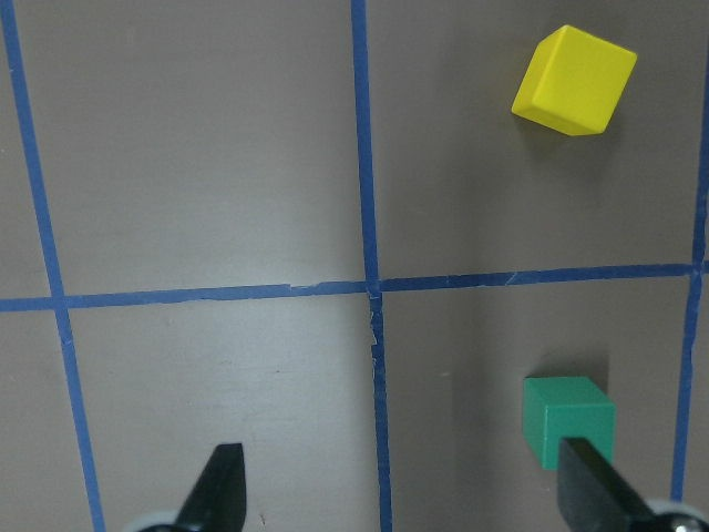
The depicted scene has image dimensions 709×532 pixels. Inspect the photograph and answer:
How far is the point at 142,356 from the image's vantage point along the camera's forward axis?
1.295 feet

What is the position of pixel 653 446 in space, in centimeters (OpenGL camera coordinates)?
(23.6, -14.2, -41.0)

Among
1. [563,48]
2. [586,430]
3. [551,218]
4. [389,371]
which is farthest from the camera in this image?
[389,371]

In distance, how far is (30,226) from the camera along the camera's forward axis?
0.375 metres

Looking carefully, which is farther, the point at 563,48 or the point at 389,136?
the point at 389,136

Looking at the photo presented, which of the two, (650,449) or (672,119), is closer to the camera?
(672,119)

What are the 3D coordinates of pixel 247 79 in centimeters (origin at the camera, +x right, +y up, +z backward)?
(-7.6, 13.0, -35.4)

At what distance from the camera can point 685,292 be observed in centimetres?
38.4

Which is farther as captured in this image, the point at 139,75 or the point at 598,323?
the point at 598,323

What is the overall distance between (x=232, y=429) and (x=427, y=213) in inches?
8.95

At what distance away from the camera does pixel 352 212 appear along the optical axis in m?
0.372

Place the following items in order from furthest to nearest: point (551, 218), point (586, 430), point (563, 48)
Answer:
point (551, 218) > point (586, 430) > point (563, 48)

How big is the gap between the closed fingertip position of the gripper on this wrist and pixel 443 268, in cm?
23.4

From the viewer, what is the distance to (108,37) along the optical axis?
34.8 cm

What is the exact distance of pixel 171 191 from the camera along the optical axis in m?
0.369

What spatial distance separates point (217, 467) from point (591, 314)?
33.4 cm

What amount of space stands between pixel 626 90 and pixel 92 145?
37.6 cm

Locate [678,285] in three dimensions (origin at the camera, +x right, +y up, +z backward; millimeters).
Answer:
(240, -13, -383)

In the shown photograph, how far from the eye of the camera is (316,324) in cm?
38.9

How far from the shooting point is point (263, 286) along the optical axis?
384mm

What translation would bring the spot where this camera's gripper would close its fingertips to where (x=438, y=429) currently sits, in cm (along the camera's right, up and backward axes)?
(5.1, -7.0, -24.7)

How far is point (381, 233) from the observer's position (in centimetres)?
37.5

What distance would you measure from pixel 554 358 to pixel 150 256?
31.4 cm

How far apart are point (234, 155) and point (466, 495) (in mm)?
324

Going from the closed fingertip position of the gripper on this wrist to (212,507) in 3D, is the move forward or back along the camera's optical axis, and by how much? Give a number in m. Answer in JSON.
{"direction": "back", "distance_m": 0.045}

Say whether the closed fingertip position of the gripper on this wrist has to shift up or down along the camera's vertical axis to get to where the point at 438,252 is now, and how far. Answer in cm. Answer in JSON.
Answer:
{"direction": "up", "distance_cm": 6.9}

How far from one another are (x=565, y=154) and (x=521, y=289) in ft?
0.334
